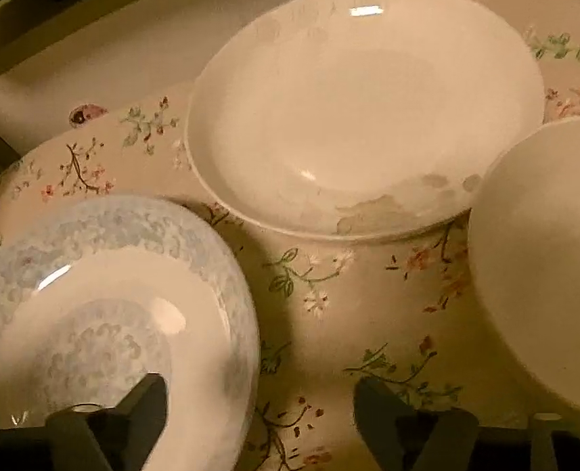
pixel of the white plate:
363,105
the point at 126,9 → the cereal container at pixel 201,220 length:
no cereal container in view
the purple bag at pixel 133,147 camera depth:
purple bag not visible
